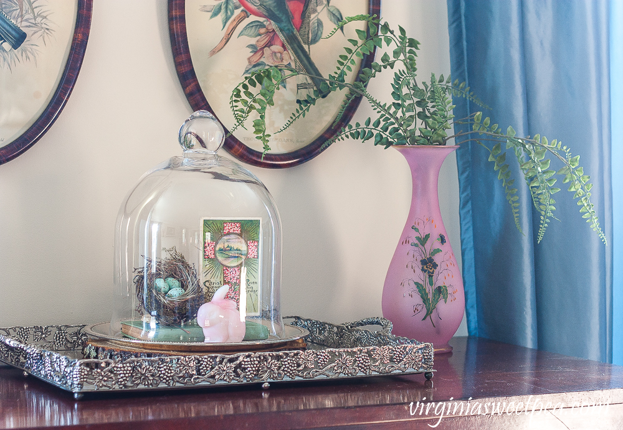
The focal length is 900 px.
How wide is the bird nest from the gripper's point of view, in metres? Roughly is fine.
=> 0.1 meters
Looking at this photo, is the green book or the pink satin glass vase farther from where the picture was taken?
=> the pink satin glass vase
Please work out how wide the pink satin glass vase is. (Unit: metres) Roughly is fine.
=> 0.1 meters
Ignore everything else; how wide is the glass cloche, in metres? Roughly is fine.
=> 0.2 meters
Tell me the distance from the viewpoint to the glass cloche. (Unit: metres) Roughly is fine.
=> 1.2 meters
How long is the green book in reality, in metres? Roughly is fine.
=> 0.2 meters
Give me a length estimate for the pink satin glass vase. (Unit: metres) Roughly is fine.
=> 0.3 meters
